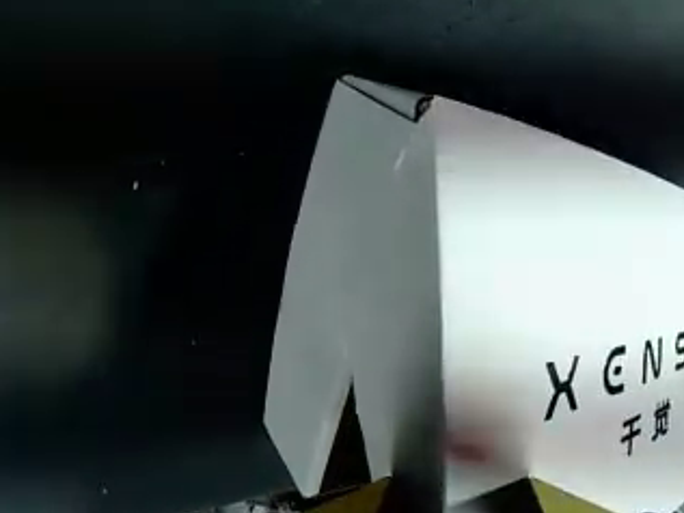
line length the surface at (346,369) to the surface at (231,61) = 8.4 centimetres
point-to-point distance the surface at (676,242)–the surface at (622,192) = 4.0 centimetres
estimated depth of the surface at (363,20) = 11.1 centimetres
